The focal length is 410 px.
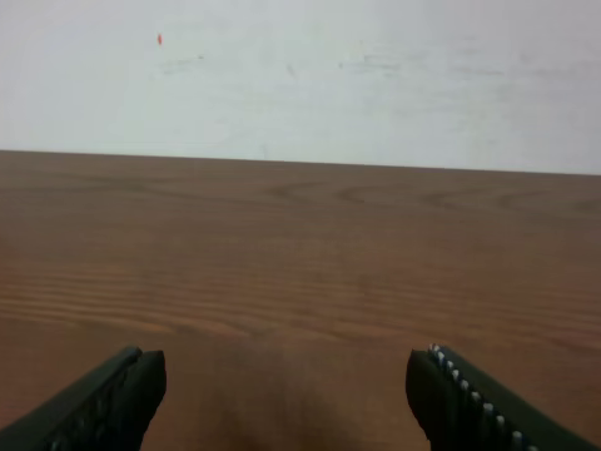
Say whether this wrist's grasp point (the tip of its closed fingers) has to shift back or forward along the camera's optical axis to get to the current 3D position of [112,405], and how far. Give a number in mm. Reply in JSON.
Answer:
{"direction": "back", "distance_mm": 20}

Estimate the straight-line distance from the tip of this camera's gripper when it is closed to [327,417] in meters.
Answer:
0.188

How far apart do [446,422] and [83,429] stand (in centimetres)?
6.9

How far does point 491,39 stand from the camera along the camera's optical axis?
1.767 ft

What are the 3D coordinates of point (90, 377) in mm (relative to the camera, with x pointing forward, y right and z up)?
(73, -39, -28)

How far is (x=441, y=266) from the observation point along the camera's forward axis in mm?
405

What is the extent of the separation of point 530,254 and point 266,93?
0.392 metres

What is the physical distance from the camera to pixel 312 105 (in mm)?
587

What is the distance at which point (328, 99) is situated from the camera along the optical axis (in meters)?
0.581

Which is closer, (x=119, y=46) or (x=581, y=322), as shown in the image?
(x=581, y=322)

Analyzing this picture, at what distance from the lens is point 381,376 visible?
0.289m

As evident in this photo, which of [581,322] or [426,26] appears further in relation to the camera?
[426,26]

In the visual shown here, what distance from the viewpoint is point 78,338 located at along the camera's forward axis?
30.2 centimetres

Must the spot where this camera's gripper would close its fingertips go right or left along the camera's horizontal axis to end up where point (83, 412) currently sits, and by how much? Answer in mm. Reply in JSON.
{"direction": "left", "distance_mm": 31}

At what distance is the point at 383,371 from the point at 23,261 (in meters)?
0.344

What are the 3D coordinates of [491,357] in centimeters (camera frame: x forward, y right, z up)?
(30.8, 14.3, -9.9)

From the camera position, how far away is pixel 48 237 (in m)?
0.416

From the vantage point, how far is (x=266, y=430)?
249 mm

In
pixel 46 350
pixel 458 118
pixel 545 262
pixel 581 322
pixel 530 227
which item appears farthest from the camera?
pixel 458 118

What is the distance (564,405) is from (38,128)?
72.3cm

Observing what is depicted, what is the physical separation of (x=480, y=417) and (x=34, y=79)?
69.7cm

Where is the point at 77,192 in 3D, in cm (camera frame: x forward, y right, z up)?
(50.3, -28.3, 4.2)

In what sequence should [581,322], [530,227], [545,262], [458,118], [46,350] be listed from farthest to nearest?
[458,118]
[530,227]
[545,262]
[581,322]
[46,350]

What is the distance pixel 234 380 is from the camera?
0.916 ft

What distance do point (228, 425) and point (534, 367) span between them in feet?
0.733

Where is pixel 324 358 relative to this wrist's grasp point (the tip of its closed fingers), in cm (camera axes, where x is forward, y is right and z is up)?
(20.4, 2.2, -6.4)

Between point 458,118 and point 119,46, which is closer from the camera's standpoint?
point 119,46
